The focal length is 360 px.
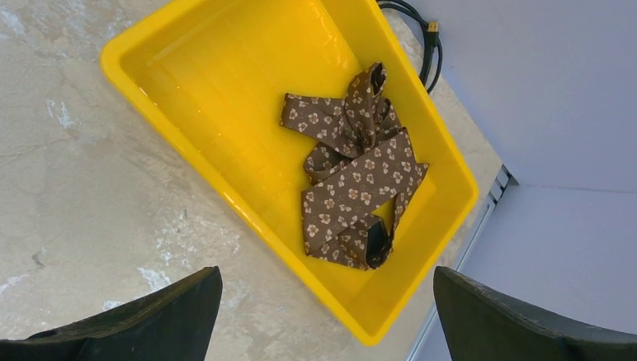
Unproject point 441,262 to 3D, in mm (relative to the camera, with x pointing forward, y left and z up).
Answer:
(525, -184, -121)

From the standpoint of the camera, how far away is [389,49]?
1.253 feet

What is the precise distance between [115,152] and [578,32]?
47.0 cm

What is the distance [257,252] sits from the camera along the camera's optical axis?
1.246ft

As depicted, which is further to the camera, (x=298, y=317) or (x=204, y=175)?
(x=298, y=317)

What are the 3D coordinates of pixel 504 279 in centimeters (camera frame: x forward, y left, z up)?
(53.7, -28.6, -15.2)

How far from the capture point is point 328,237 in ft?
1.291

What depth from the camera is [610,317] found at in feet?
1.359

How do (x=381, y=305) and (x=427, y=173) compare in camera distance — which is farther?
(x=427, y=173)

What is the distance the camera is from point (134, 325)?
0.262 feet

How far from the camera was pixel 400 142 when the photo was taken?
0.407 m

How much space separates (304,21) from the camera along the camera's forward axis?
0.389m

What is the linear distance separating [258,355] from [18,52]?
13.62 inches

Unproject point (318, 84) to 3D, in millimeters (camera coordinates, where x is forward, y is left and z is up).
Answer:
(402, 0, 107)

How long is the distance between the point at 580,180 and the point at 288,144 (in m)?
0.459

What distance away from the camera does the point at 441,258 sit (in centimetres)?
52.5

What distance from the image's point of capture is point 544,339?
69 millimetres

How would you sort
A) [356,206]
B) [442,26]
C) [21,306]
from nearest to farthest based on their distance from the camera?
[21,306] → [356,206] → [442,26]

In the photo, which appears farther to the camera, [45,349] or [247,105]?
[247,105]

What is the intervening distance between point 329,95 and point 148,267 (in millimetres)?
255

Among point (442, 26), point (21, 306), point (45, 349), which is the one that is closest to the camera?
point (45, 349)

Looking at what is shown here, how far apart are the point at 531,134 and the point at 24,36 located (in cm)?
59.0

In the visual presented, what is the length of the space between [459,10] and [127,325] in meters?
0.471
